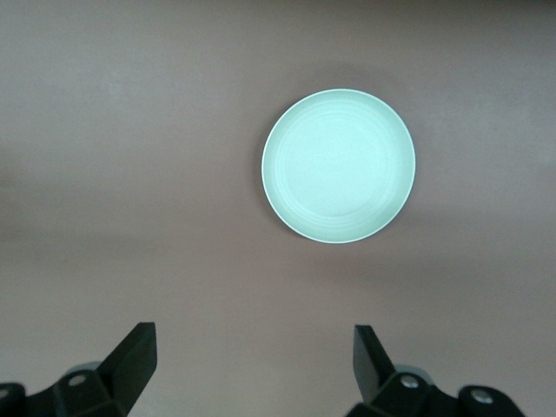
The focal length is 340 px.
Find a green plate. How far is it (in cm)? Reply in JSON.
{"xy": [339, 155], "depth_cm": 50.9}
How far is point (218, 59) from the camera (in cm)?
48.5
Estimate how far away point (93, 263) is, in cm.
54.2
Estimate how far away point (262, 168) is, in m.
0.498
